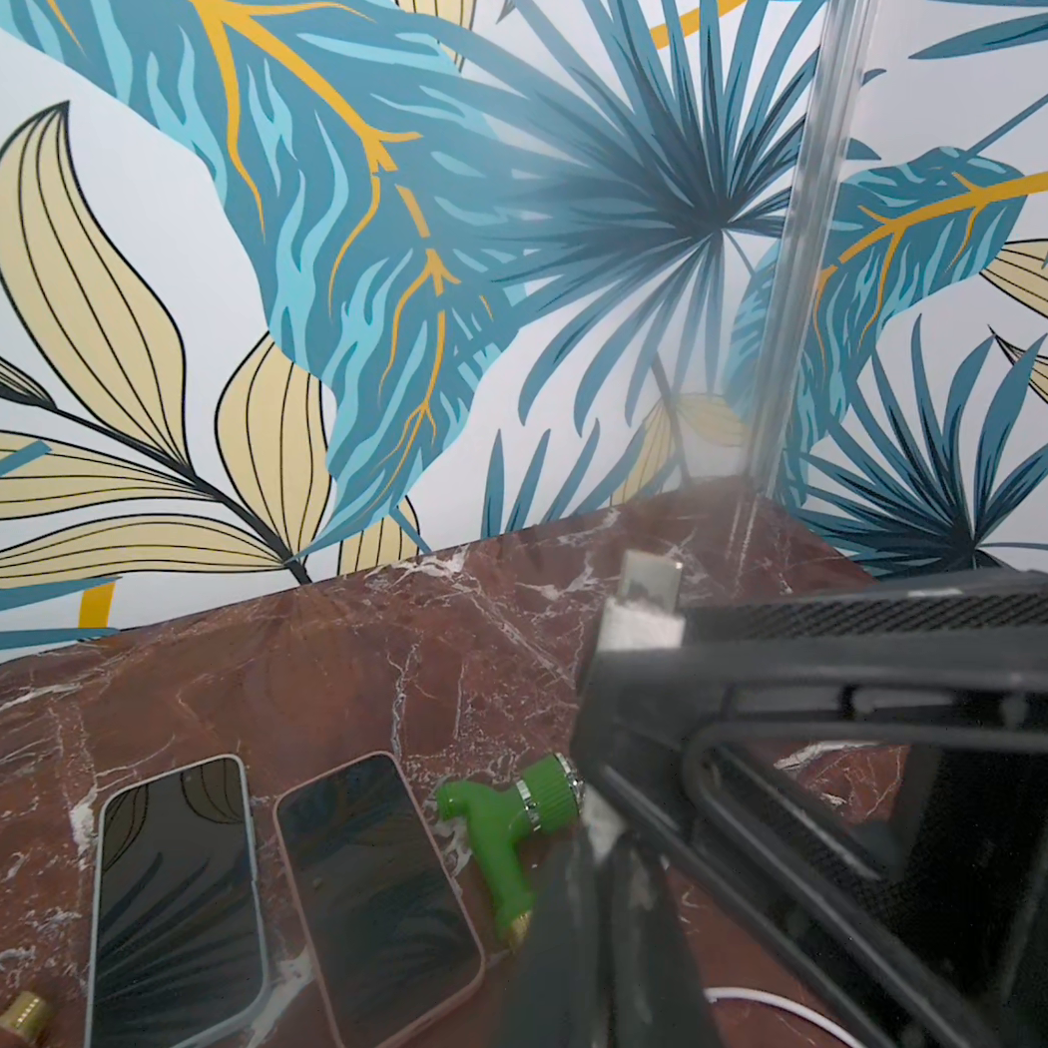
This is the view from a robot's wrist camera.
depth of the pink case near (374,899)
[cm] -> It's roughly 36.0 centimeters from the lens.
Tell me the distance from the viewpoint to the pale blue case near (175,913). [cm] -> The camera is 34.4 centimeters from the pale blue case near (175,913).
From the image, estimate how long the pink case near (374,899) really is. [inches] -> Somewhere around 5.8 inches.
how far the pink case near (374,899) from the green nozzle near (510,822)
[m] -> Approximately 0.079 meters.
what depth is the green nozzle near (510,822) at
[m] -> I'd estimate 0.390 meters.
